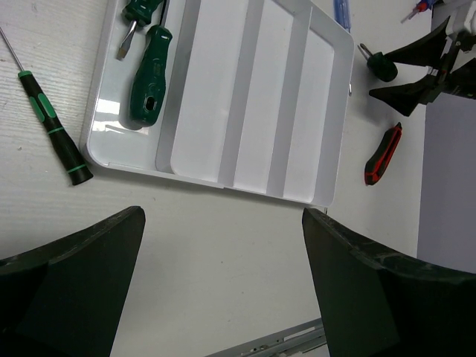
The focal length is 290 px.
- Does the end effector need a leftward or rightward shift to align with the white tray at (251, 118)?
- Right.
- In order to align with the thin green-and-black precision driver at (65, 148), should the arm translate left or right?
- Left.
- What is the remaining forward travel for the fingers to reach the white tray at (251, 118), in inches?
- Approximately 8.6 inches.
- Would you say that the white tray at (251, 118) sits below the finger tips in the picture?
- No.
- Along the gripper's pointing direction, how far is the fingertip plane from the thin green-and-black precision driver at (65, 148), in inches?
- Approximately 3.6 inches.
